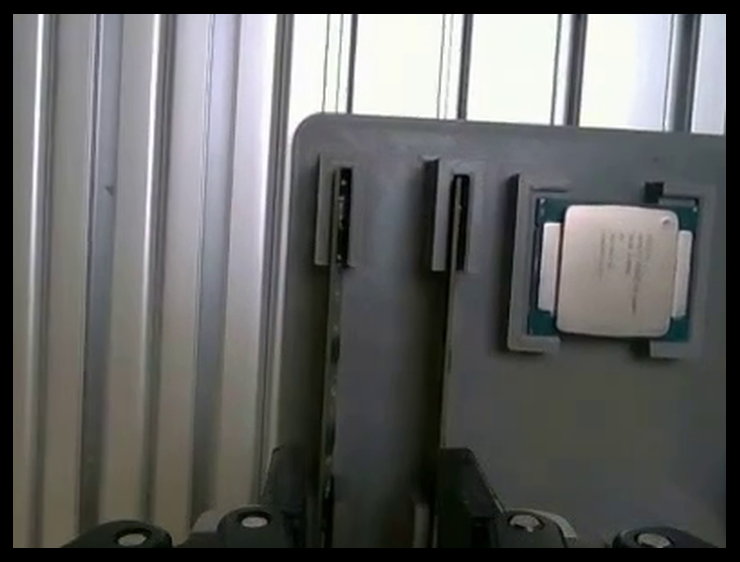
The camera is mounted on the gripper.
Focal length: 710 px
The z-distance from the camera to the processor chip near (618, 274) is 9.2 inches.
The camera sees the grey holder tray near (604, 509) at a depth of 10.1 inches.
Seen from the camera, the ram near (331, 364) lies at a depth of 9.4 inches.
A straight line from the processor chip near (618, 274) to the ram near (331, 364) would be 3.8 inches long.
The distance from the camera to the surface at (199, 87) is 9.4 inches.
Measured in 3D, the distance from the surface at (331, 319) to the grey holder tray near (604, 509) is 4.7 inches.
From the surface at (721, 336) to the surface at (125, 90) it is 8.7 inches.
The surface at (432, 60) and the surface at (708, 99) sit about 3.8 inches from each other.
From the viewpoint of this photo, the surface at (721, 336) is 10.0 inches away.
